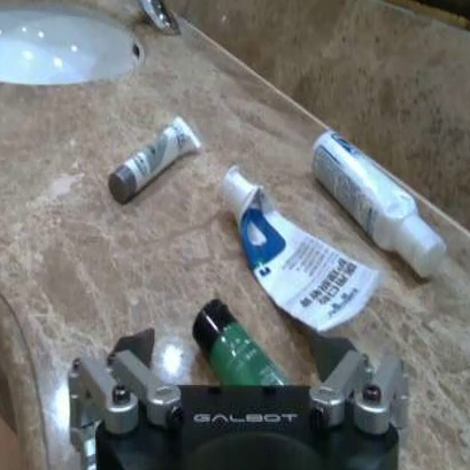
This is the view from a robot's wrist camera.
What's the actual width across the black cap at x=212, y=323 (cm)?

1.7 centimetres

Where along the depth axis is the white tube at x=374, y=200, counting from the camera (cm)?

31.0 centimetres

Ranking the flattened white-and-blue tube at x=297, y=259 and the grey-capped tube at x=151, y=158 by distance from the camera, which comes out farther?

The grey-capped tube

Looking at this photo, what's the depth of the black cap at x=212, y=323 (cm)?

21.7 centimetres

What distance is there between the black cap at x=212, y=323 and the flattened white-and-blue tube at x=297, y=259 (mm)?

90 millimetres

